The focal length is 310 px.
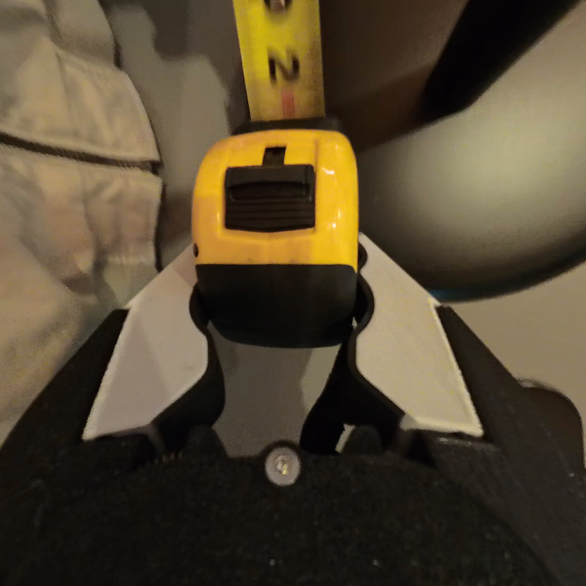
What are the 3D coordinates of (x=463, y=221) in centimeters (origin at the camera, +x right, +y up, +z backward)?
(9.5, 4.1, -17.4)

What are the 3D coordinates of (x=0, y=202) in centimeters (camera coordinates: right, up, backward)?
(-13.1, 4.1, -13.3)

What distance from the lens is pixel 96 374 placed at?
72 millimetres

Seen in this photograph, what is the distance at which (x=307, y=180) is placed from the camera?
0.277 ft

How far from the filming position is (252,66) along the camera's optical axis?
0.099 metres

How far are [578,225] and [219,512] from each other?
0.207 m

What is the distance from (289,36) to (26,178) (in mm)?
145

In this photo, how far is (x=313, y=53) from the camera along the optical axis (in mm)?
97

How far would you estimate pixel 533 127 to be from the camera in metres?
0.155

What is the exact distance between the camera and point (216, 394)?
3.02 inches

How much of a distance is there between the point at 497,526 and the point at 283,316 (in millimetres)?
63

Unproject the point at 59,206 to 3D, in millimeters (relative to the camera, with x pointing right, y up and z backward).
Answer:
(-127, 47, -161)

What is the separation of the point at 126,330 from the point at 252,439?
226 mm

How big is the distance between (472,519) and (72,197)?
213 millimetres

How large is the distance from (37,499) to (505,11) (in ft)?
0.522

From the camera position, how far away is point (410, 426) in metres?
0.065

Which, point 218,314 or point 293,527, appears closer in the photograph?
point 293,527

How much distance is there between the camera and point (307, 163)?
0.086 m

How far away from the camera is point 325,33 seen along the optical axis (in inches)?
6.51

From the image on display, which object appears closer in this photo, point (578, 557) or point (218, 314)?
point (578, 557)
